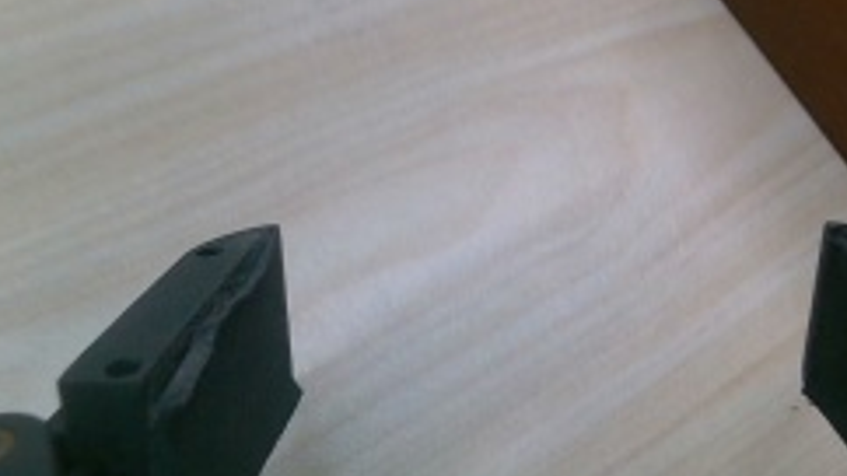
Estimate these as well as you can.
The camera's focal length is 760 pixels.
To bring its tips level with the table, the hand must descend 30 mm.
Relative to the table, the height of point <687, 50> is 0 mm.
